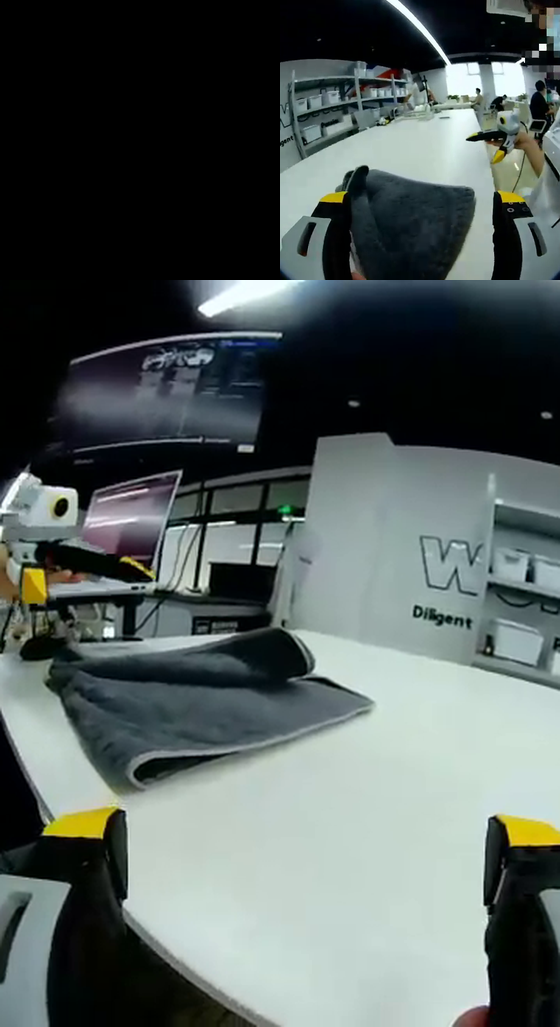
From the viewpoint of this photo, the spot at pixel column 430, row 58 is 483 centimetres away.
The straight-line distance between the towel at column 413, row 224 and the spot at pixel column 407, row 69 is 635 centimetres.
In camera coordinates, the towel at column 413, row 224 has a depth of 19 centimetres.
Of the spot at pixel column 425, row 220 and the spot at pixel column 480, row 86, nearest the camera position is the spot at pixel column 425, row 220.
